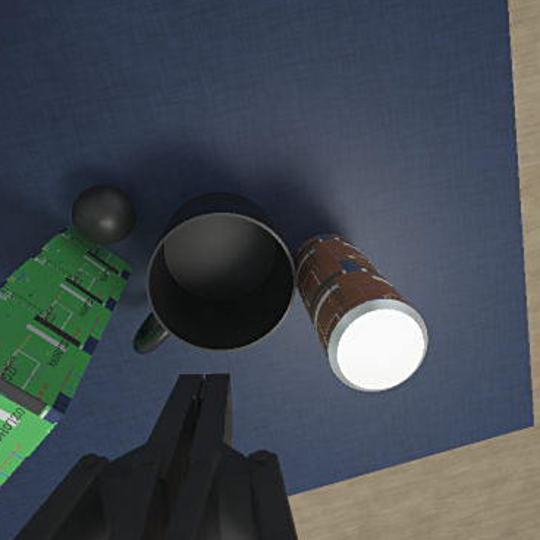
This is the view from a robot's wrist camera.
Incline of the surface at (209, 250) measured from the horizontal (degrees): 0
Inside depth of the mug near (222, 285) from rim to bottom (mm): 73
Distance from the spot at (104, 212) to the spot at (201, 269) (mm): 84
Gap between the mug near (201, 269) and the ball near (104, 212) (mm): 19
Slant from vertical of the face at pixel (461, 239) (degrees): 90
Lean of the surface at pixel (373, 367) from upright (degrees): 90
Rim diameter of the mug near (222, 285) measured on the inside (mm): 84
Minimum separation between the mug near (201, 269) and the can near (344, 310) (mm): 10
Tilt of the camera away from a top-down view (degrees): 20
